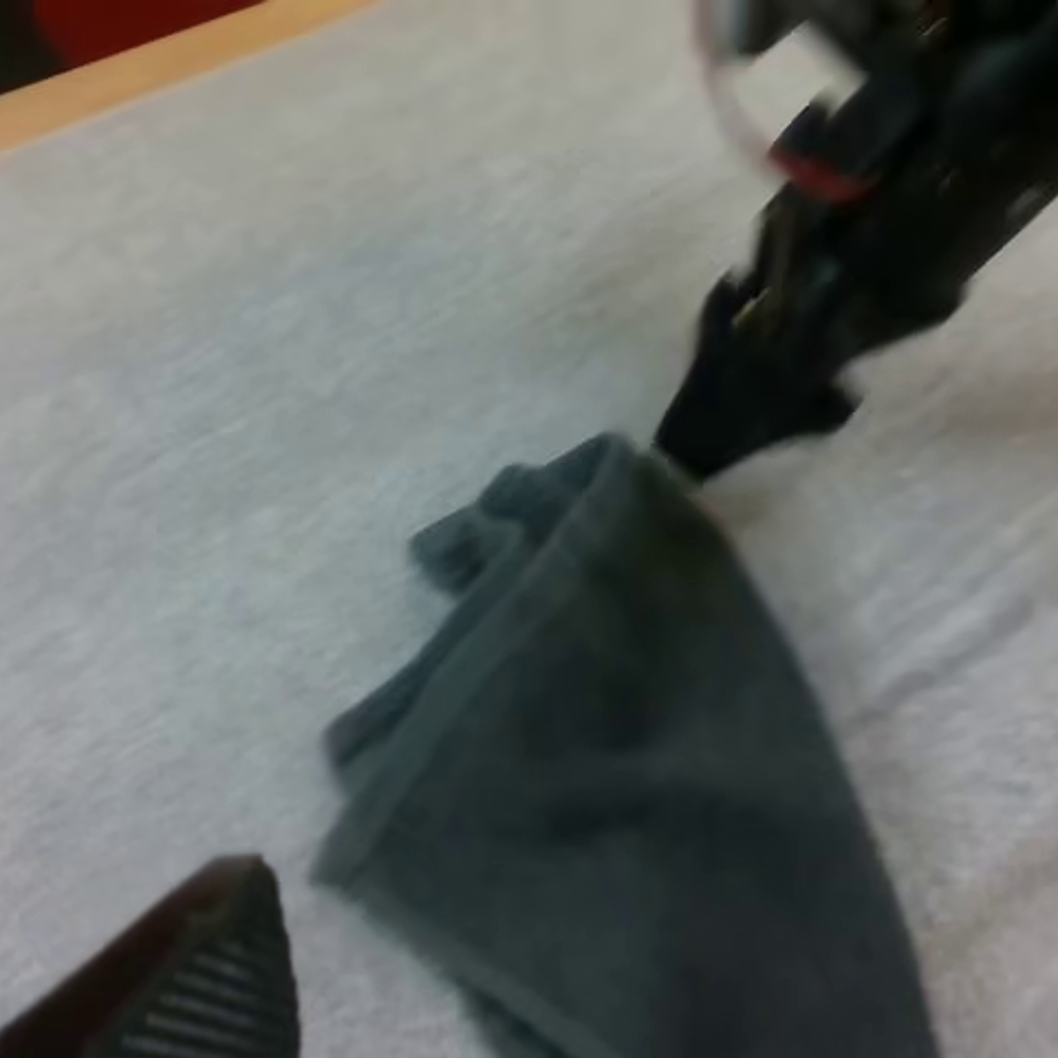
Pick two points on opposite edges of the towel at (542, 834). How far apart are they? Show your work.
Real size ≈ 15.0 cm
Opposite edges: (363, 907), (825, 721)
Size in the image = √((825 − 363)² + (907 − 721)²) = 498 px
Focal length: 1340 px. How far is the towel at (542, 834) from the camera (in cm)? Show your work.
Distance from the camera = focal length × real size ÷ size in the image = 1340 × 15.0 ÷ 498 = 40.4 cm
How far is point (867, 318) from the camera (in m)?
0.39
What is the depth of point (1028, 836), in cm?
41.6
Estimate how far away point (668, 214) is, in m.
0.57
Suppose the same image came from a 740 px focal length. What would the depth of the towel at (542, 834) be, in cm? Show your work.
Distance from the camera = focal length × real size ÷ size in the image = 740 × 15.0 ÷ 498 = 22.3 cm
